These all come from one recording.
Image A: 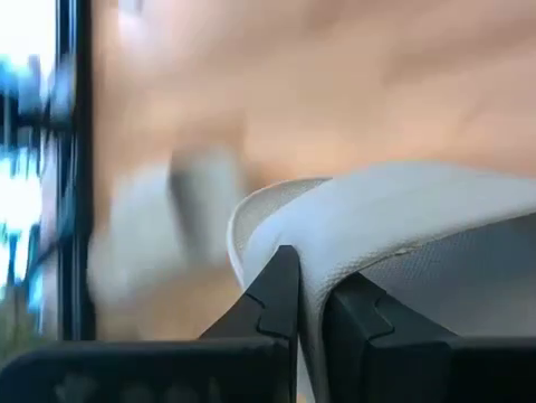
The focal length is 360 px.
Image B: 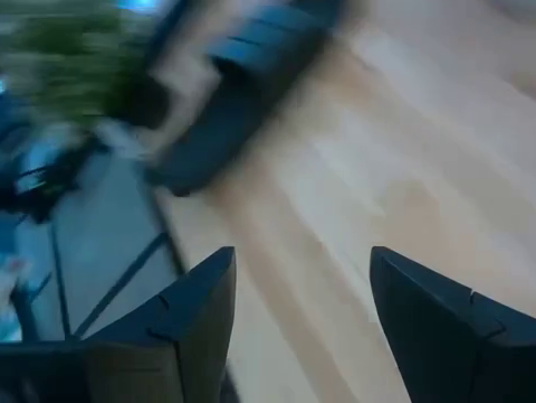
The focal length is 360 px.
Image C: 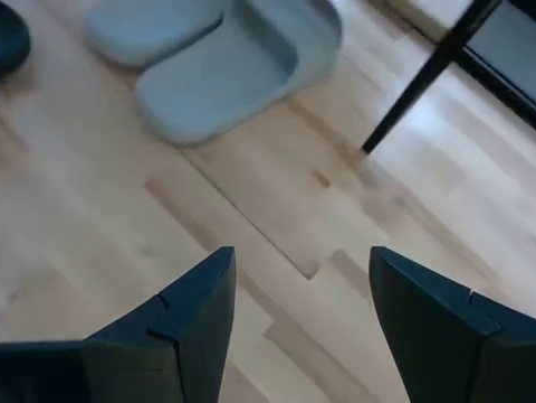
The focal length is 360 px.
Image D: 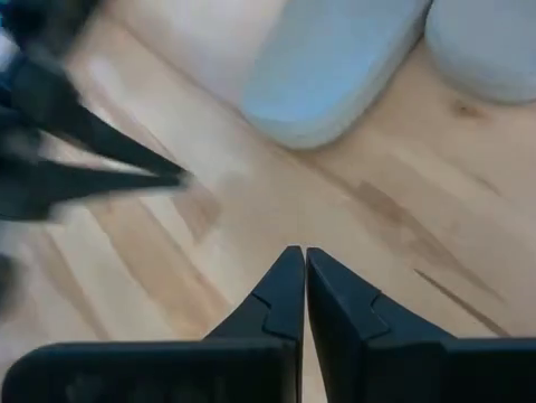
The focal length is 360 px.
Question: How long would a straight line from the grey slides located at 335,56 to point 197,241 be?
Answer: 5.6 inches

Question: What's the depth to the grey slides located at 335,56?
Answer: 7.7 inches

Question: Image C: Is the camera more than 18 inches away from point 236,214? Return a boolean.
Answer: false

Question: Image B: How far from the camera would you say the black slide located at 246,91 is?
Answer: 14.6 inches

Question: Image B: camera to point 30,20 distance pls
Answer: 13.8 inches

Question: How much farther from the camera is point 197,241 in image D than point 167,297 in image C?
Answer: 6.8 inches

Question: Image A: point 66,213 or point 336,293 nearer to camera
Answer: point 336,293

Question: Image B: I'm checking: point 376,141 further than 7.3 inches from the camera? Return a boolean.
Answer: true

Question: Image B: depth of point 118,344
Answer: 1.6 inches

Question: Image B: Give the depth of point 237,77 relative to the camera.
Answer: 14.9 inches

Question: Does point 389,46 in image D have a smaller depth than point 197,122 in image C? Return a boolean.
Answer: true

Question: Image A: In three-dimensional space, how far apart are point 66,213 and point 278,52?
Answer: 14.5 inches

